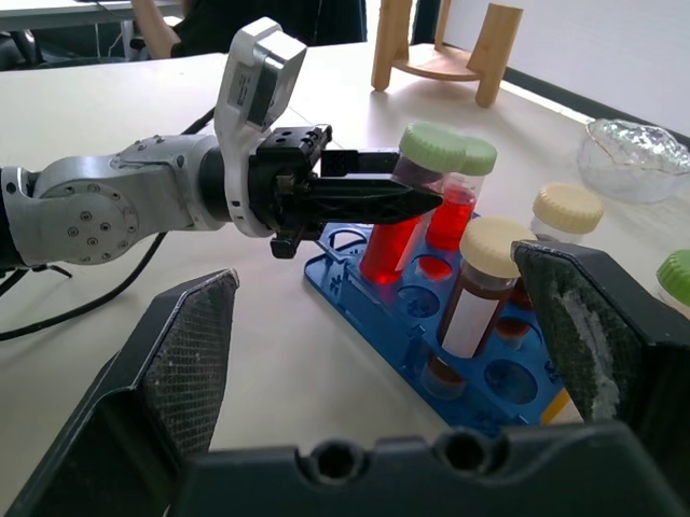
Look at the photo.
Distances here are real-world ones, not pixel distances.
### From the spot at pixel <554, 343>, how far is the spot at pixel <206, 209>?
206 millimetres

### Tell me if the spot at pixel <554, 343> is nearer to the camera than 39 millimetres. (Y/N)
N

### Okay, how far behind the spot at pixel <587, 360> does the spot at pixel <206, 209> sit?
175 millimetres

### Depth-wise, which is further back, the spot at pixel <329, 203> or the spot at pixel <83, 317>?
The spot at pixel <83, 317>

### Tell me: the spot at pixel <363, 133> or the spot at pixel <574, 192>, which is nearer the camera?
The spot at pixel <574, 192>

### What's the 3D distance the spot at pixel <363, 133> to the spot at pixel <574, 192>?
354 millimetres

### How far is the spot at pixel <83, 317> away from the spot at pixel <587, 360>?
286 millimetres

